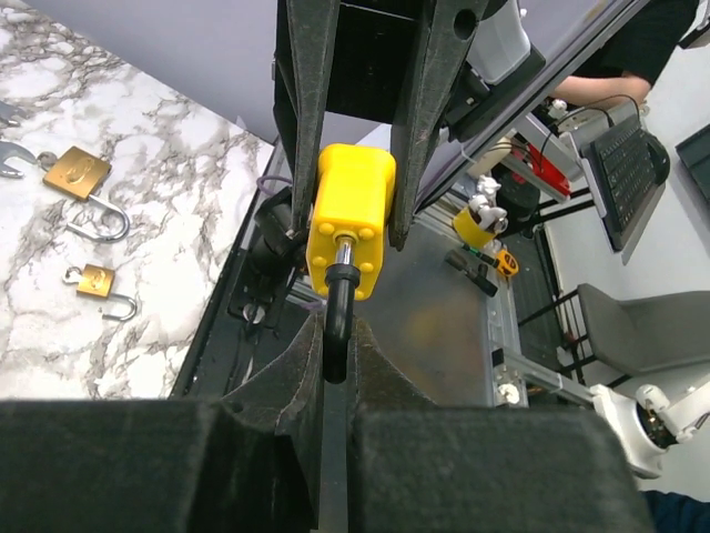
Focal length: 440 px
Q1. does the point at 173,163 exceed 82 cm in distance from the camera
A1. No.

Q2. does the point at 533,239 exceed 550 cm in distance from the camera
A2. No.

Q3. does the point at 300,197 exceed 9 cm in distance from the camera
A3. Yes.

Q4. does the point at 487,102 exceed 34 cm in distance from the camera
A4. Yes.

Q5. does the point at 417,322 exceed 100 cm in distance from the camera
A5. No.

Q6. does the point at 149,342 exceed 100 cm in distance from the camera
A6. No.

